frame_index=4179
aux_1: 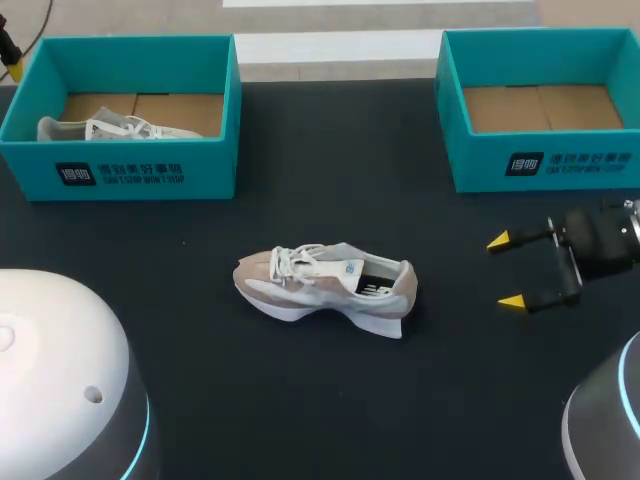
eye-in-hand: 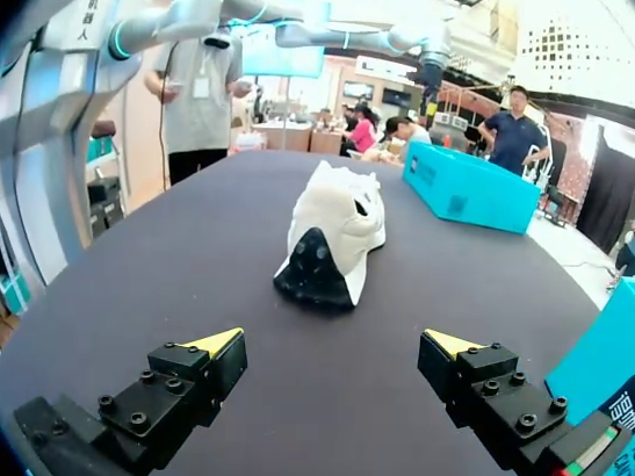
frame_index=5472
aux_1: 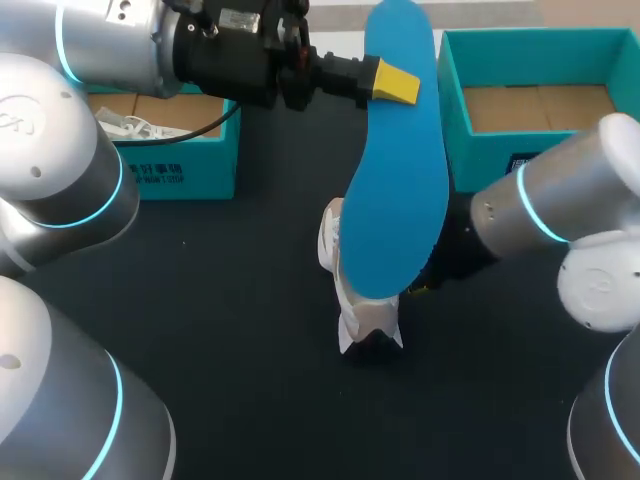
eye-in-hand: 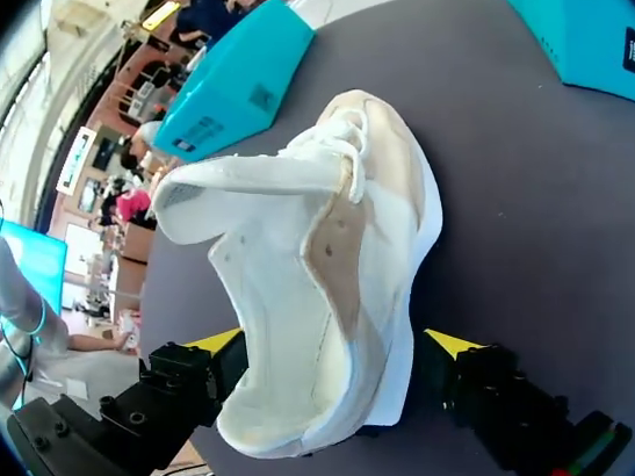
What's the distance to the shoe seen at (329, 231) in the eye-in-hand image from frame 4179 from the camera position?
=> 20.6 cm from the camera.
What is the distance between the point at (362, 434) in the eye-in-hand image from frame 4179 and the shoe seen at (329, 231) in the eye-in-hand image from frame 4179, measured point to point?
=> 16.4 cm
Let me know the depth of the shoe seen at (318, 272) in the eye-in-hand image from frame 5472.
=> About 8.9 cm from the camera.
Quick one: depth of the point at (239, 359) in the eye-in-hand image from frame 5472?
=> 9.7 cm.
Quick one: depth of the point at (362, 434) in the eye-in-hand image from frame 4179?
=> The point at (362, 434) in the eye-in-hand image from frame 4179 sits about 12.9 cm away.
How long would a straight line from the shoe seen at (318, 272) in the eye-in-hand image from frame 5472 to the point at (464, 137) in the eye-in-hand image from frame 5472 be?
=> Roughly 18.2 cm in a straight line.
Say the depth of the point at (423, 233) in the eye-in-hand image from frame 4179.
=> The camera is 42.1 cm from the point at (423, 233) in the eye-in-hand image from frame 4179.
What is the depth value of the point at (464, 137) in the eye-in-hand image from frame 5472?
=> Estimated at 17.2 cm.
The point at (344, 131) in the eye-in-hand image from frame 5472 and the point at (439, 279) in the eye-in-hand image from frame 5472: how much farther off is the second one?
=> Roughly 2.5 cm farther from the camera.
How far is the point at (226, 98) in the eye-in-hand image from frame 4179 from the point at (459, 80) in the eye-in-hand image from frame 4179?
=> Looks like 643.5 cm.
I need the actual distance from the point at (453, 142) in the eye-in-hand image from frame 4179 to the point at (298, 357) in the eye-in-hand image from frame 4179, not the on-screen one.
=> Straight line: 560.9 cm.
